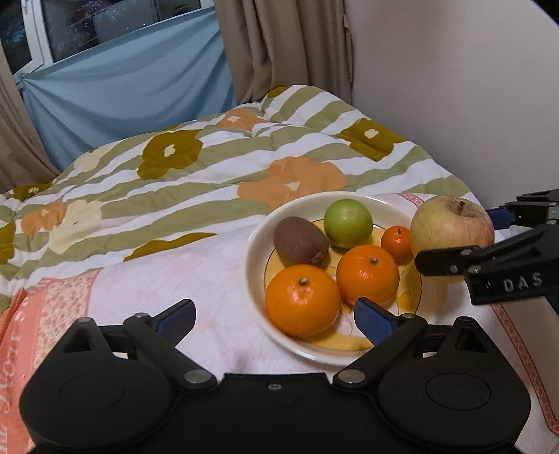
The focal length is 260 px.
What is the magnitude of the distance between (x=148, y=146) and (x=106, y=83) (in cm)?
61.5

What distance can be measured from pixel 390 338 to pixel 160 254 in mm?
303

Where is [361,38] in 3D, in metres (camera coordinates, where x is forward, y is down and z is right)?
(0.902, -0.974, 0.412)

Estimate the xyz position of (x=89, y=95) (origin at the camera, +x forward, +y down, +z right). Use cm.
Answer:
(93.5, -77.4, -97.4)

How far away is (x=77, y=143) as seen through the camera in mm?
1071

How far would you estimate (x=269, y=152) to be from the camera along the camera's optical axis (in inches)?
29.18

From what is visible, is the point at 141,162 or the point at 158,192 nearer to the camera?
the point at 158,192

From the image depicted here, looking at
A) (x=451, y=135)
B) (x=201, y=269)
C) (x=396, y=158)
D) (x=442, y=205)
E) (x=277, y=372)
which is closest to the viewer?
(x=442, y=205)

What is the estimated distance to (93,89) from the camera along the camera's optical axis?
92.3 centimetres

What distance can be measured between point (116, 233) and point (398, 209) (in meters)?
0.684

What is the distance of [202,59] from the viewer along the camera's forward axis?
3.457ft

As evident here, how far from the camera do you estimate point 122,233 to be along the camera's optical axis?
630 mm

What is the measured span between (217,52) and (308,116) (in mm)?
665

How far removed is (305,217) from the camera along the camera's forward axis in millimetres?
296

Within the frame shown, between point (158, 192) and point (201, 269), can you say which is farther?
point (158, 192)

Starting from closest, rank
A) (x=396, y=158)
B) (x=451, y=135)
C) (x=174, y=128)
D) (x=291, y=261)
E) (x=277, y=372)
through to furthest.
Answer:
1. (x=277, y=372)
2. (x=291, y=261)
3. (x=396, y=158)
4. (x=451, y=135)
5. (x=174, y=128)

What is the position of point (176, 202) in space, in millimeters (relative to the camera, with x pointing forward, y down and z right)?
(666, -110, -267)

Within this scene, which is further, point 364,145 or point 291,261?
point 364,145

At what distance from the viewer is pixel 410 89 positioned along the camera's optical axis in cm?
81.5

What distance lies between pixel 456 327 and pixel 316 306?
4.63 inches

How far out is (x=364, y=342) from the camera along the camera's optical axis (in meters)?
0.203

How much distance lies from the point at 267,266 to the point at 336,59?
4.243 ft

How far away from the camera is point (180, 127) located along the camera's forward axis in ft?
3.407
